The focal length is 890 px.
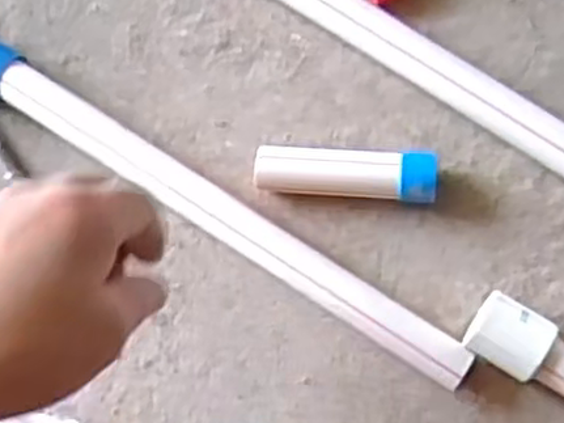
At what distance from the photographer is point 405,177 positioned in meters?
0.493

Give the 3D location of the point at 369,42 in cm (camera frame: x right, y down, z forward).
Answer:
(5.1, -9.7, 52.2)

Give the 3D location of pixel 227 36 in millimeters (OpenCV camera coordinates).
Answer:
(-33, -104, 542)

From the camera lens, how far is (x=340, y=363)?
506 mm

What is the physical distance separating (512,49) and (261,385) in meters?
0.243

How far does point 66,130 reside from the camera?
0.525m

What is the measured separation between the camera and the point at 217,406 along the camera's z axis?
51.4 centimetres

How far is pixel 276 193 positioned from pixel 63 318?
206 millimetres

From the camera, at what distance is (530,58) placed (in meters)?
0.518

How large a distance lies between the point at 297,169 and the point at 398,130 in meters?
0.068

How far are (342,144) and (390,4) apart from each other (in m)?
0.087

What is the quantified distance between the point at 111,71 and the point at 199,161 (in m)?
0.078

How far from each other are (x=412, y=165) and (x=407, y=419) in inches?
5.63

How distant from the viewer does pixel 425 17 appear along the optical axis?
0.526 meters

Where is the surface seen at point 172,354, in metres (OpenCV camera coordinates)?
(-0.064, 0.084, 0.521)

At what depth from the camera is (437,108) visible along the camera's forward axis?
52.3 cm

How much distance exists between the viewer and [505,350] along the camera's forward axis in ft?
1.534

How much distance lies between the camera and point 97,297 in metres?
0.347
